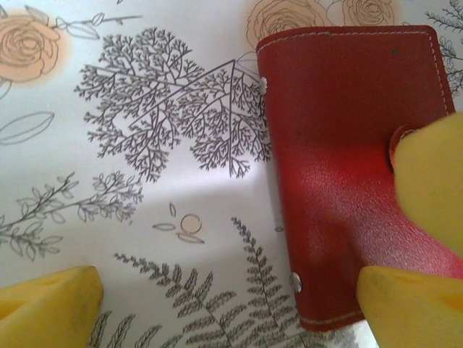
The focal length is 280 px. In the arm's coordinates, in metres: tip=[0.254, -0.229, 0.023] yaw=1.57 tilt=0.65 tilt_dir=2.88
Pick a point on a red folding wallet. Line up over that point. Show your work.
Red folding wallet: at (346, 85)
Where the gripper would land: (233, 272)
Offset right in the image: about 0.038 m
Offset up in the image: about 0.066 m
Image right, in the arm's axes = (cos(yaw), sin(yaw)) = (cos(1.57), sin(1.57)) = (0.001, 1.000)
Image up, in the arm's axes = (-sin(yaw), cos(yaw)) = (-1.000, 0.001)
Move = offset right * image right + offset up * image up = 0.038 * (0.001, 1.000) + 0.066 * (-1.000, 0.001) = (-0.066, 0.038) m
New position = tip + move = (0.254, -0.229) + (-0.066, 0.038) = (0.188, -0.191) m
Distance to move = sqrt((-0.066)^2 + 0.038^2) = 0.076 m
Lined up already (within 0.02 m)? 0.076 >= 0.02, so no
